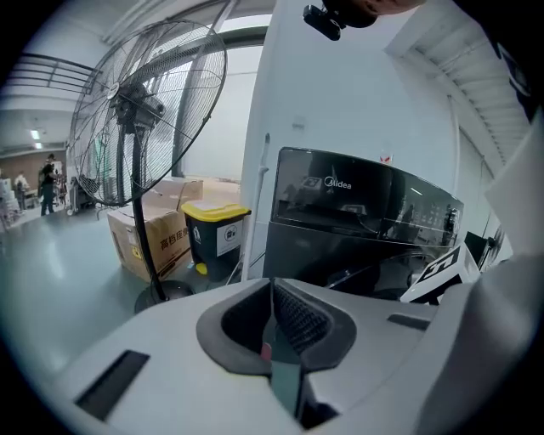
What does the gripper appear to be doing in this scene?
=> It seems to be positioned near a black Midea appliance, perhaps about to operate it.
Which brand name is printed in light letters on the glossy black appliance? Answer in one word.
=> Midea
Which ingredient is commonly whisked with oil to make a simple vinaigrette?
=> Vinegar
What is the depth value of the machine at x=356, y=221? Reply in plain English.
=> The machine at x=356, y=221 has a depth from the camera of 20.4 cm.
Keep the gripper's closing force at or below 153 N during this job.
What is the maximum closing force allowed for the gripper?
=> 153 N
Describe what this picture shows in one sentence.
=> A wide-angle wrist view of an indoor workspace shows a gripper in front, a dark appliance, a large standing fan, cardboard boxes and a yellow-lidded bin.
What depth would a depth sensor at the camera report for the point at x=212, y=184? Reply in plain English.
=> The photo places the point at x=212, y=184 at a depth of 139.0 cm.
